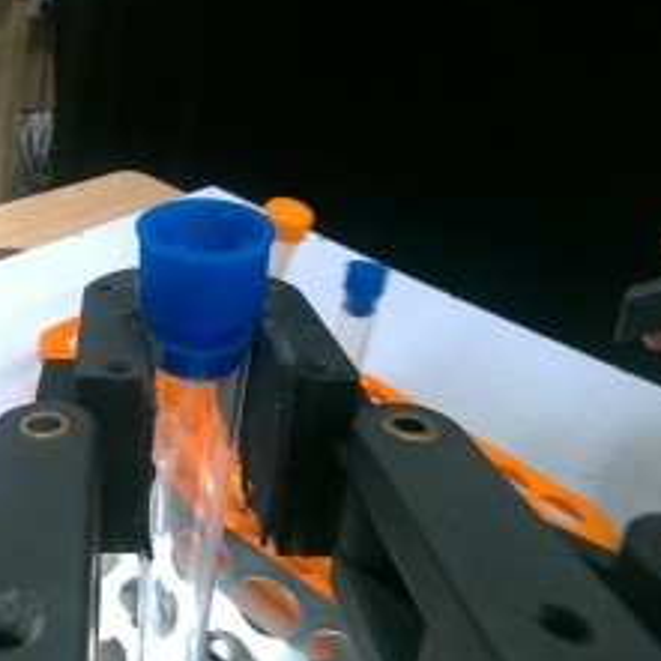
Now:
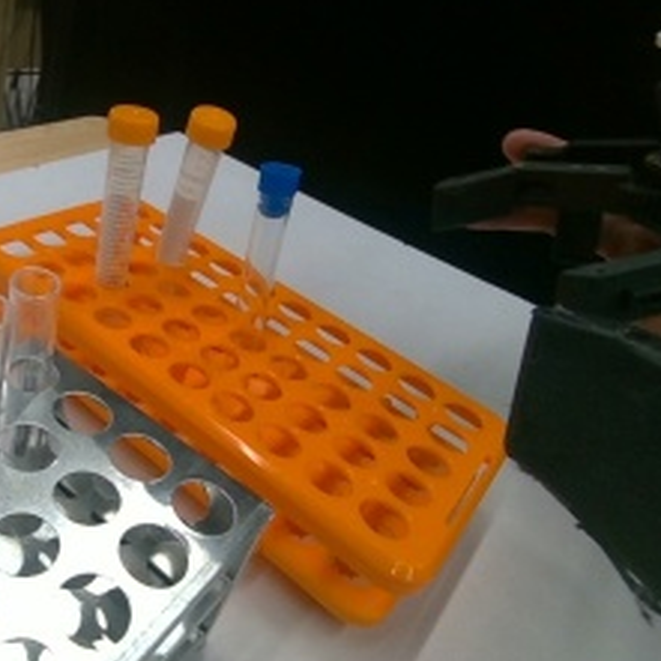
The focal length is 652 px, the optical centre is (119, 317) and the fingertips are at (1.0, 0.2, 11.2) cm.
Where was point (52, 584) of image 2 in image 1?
out of view
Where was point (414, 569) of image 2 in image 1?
out of view
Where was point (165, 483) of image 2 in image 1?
[299, 636]
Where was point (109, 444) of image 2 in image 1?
[233, 590]
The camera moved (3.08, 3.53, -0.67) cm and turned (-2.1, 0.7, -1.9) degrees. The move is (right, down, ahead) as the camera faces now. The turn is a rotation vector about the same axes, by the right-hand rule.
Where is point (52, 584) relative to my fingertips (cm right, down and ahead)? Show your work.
Match in image 1: out of view, so can't triangulate
Estimated depth: about 15.4 cm
Right of the camera = (x - centre x) * depth / focal length = (52 - 119) * 15.4 / 652 = -1.6 cm
Down from the camera = (y - centre y) * depth / focal length = (584 - 317) * 15.4 / 652 = 6.3 cm
From the fingertips = (right, down, depth) - fingertips = (-1.6, 6.3, 15.4) - (1.0, 0.2, 11.2) = (-2.6, 6.1, 4.2) cm
Between the fingers? no
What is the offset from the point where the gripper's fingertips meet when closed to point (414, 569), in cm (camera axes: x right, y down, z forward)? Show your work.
Match in image 1: out of view, so can't triangulate
Estimated depth: about 21.1 cm
Right of the camera: about 9.6 cm
Down from the camera: about 8.3 cm
From the fingertips = (right, down, depth) - fingertips = (9.6, 8.3, 21.1) - (1.0, 0.2, 11.2) = (8.6, 8.1, 9.9) cm
Between the fingers? no
